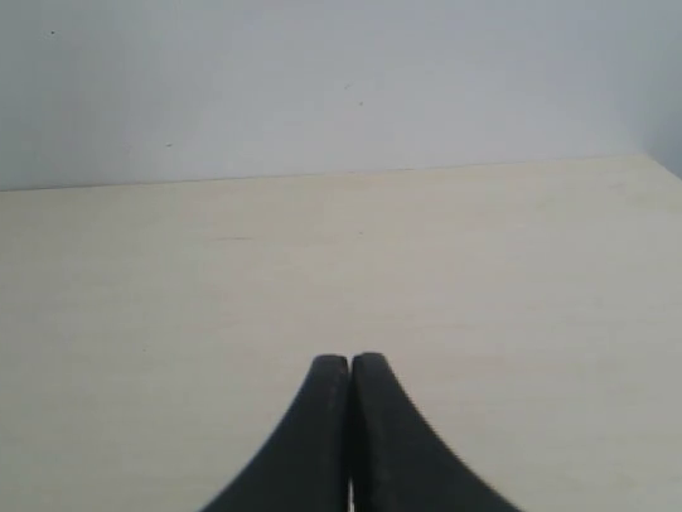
Question: I want to know how far the spot at 308,42 is from the camera. (Unit: mm) A rough figure will do. Answer in a sentence.
Answer: The distance from the camera to the spot at 308,42 comes out to 608 millimeters.

Question: Depth to the spot at 641,372, please. (Unit: mm) A rough figure will do. Answer in a sentence.
Answer: The spot at 641,372 has a depth from the camera of 391 millimeters.

Question: Estimate the camera's range to the spot at 361,204. (Unit: mm) A rough figure will do. Answer in a sentence.
Answer: Seen from the camera, the spot at 361,204 lies at a depth of 611 millimeters.

Question: I'm trying to tell which is farther from the camera, the spot at 444,51 or the spot at 467,349. Answer in a sentence.
Answer: Comparing how far the spot at 444,51 and the spot at 467,349 are from the camera, the farther is the spot at 444,51.

Question: How far back from the lens is the spot at 135,356 in mm? A rough figure will do. Answer in a sentence.
Answer: The distance between the lens and the spot at 135,356 is 416 millimeters.

